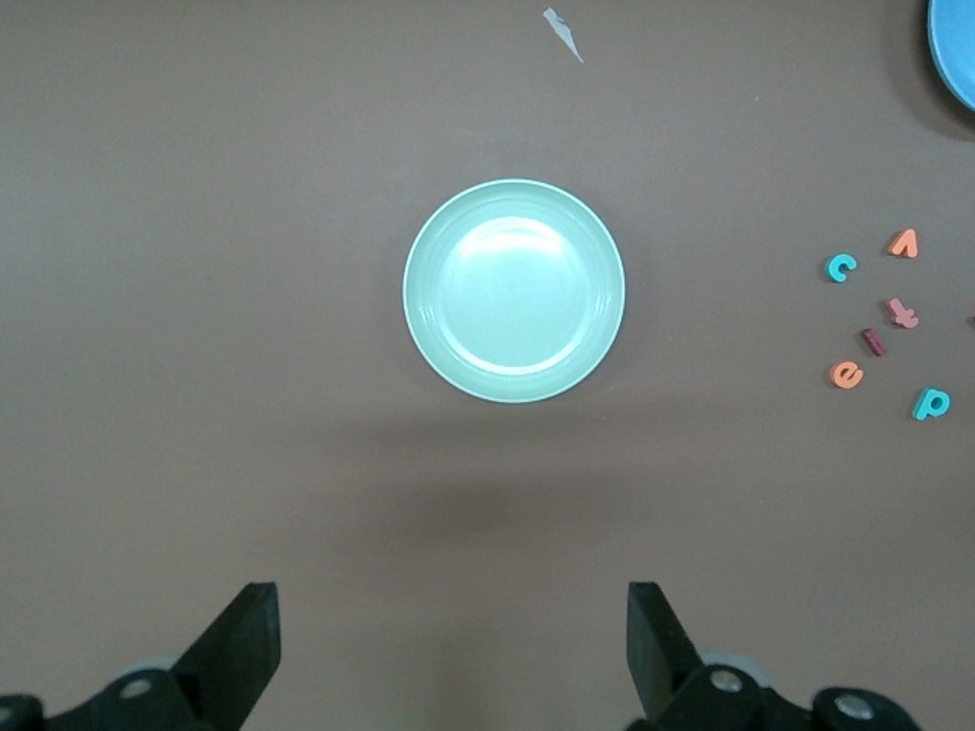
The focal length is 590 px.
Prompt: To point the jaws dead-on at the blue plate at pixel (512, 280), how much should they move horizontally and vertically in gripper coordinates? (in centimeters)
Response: It's 2.8 centimeters right and 11.2 centimeters up.

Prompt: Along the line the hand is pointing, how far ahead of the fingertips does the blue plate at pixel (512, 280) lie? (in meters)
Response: Something like 0.389 meters.

